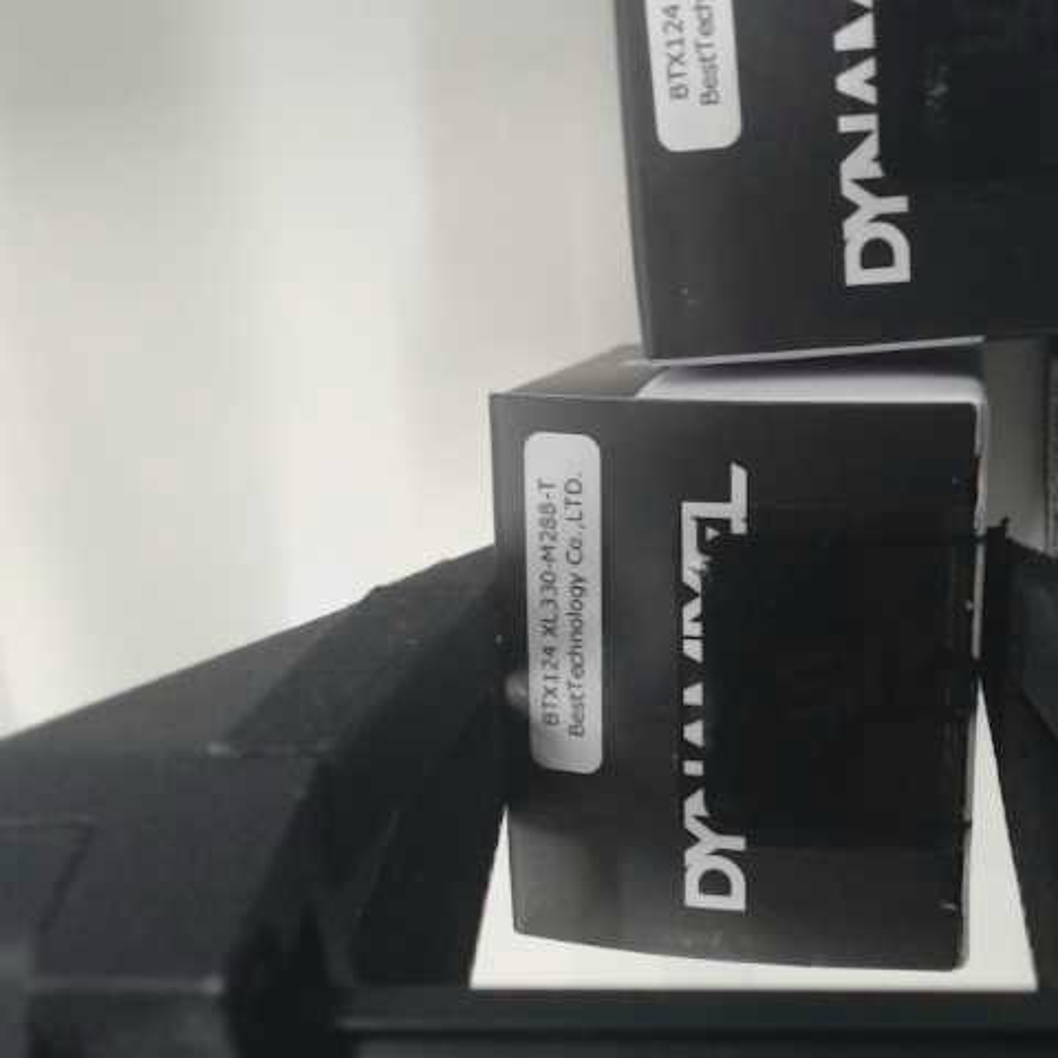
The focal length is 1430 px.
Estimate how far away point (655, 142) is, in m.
0.140
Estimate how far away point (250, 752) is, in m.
0.088
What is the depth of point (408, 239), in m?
0.191
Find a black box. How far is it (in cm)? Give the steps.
Pixel: (737, 549)
Endpoints: (506, 651), (973, 668)
Apparent span = √((973 − 506)² + (668 − 651)²) = 467 px
Physical span ≈ 4.6 cm
Distance = focal length × physical span / apparent span = 1430 × 4.6 / 467 = 14.1 cm
